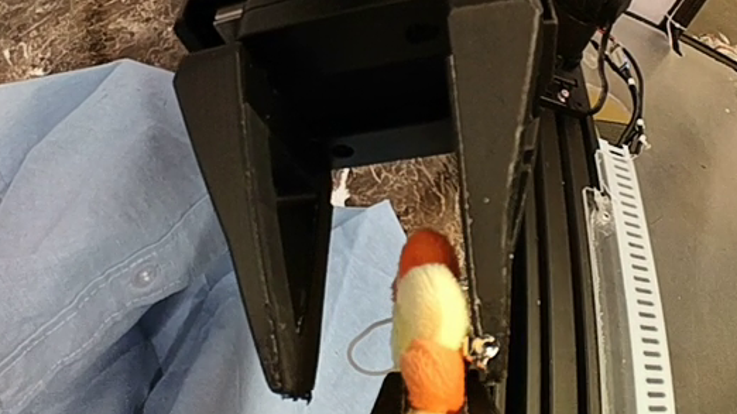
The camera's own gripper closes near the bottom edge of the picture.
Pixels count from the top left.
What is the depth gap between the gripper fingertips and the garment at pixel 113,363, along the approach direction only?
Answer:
About 0.051m.
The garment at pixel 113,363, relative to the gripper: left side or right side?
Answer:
Left.
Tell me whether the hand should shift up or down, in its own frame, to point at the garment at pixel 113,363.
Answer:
Down.
